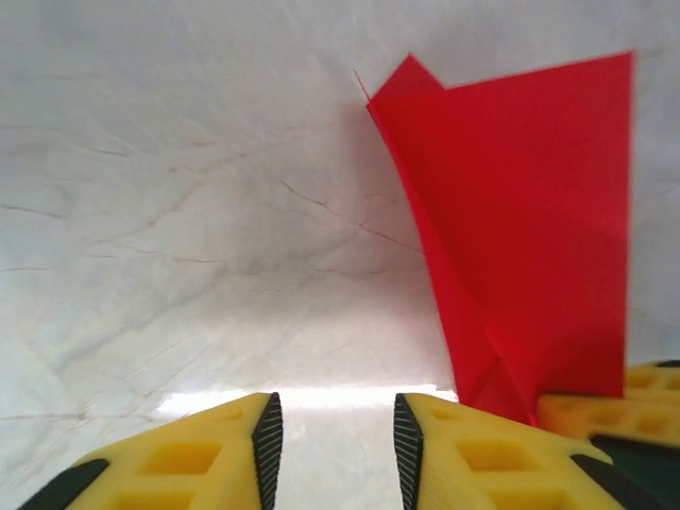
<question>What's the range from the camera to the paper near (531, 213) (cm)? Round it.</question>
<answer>12 cm</answer>
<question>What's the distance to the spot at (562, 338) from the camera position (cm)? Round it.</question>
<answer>13 cm</answer>
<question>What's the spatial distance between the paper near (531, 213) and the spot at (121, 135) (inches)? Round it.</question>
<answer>5 in</answer>
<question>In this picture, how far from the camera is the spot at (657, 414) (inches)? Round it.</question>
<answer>4 in</answer>
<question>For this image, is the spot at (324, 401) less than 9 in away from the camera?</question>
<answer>Yes</answer>
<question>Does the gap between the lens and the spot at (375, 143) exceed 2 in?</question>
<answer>Yes</answer>
